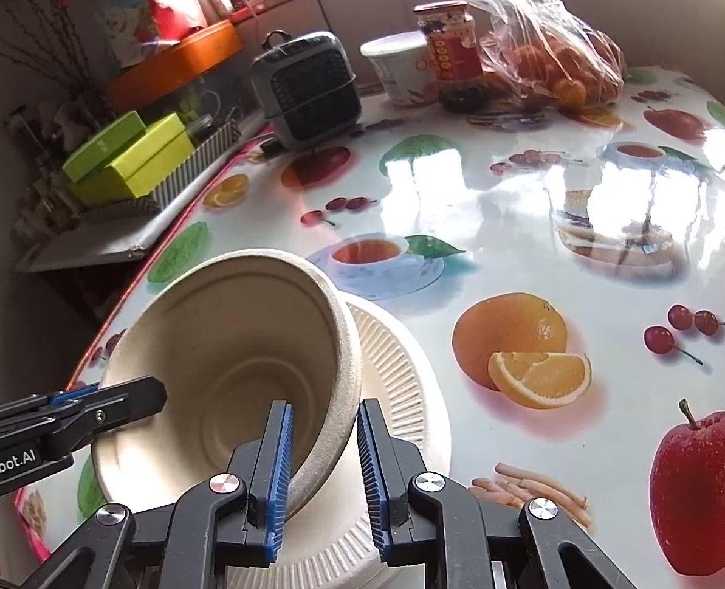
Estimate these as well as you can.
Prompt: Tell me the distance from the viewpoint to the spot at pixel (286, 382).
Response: The z-distance from the camera to the spot at pixel (286, 382) is 17.2 centimeters.

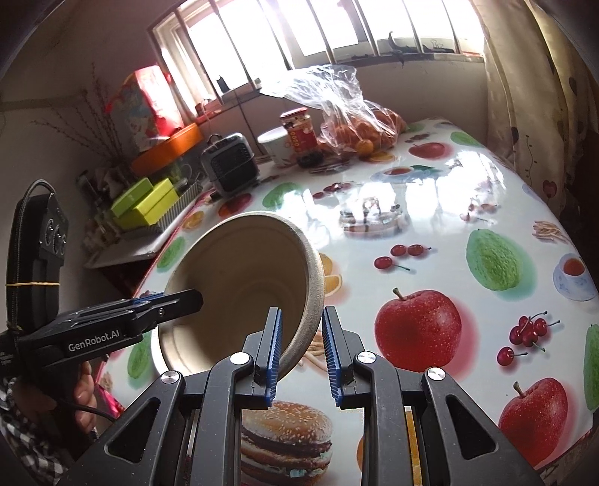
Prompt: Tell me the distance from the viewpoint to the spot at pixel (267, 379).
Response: The z-distance from the camera to the spot at pixel (267, 379) is 7.2 centimeters.

